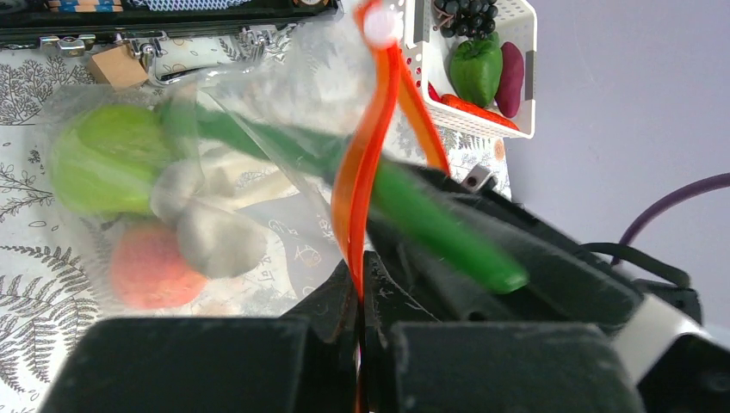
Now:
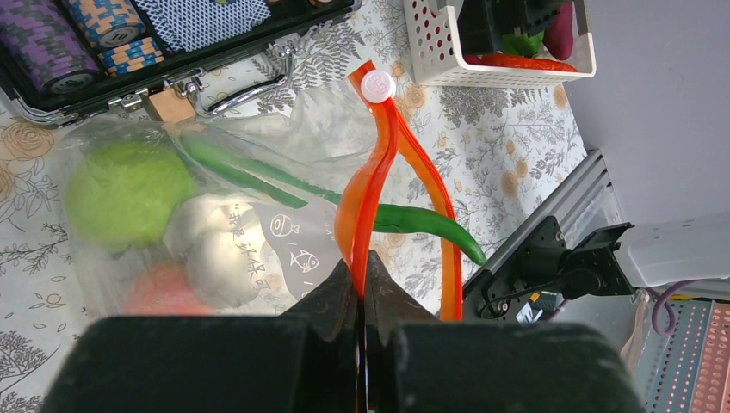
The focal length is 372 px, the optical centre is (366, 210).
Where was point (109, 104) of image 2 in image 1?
[42, 41]
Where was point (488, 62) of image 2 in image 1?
[446, 102]
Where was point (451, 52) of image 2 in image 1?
[418, 84]
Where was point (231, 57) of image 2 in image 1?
[198, 30]
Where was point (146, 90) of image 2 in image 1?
[93, 38]
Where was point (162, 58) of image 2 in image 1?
[120, 9]
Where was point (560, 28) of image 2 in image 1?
[511, 89]
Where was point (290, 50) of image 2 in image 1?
[264, 40]
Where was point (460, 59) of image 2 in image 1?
[425, 93]
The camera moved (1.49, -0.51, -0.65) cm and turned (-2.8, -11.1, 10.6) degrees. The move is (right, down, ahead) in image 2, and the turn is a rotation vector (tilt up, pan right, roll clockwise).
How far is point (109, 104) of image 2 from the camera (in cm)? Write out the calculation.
Match in image 1: (42, 41)
Lens distortion: small
With the camera's turn undone = (42, 41) rotated by (2.8, 11.1, -10.6) degrees = (124, 93)
Parallax in x = 124 - 109 = 15 px
Pixels from centre = 124 - 366 = -242 px
Depth = (focal length * move right - pixels from centre * move ahead) / parallax = (372 * 1.49 - (-242) * (-0.65)) / 15 = (554.28 - 157.3) / 15 = 396.98 / 15 = 26.5 cm
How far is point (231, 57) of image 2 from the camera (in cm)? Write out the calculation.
Match in image 1: (198, 30)
Lens distortion: small
With the camera's turn undone = (198, 30) rotated by (2.8, 11.1, -10.6) degrees = (246, 47)
Parallax in x = 246 - 231 = 15 px
Pixels from centre = 246 - 366 = -120 px
Depth = (focal length * move right - pixels from centre * move ahead) / parallax = (372 * 1.49 - (-120) * (-0.65)) / 15 = (554.28 - 78) / 15 = 476.28 / 15 = 31.8 cm
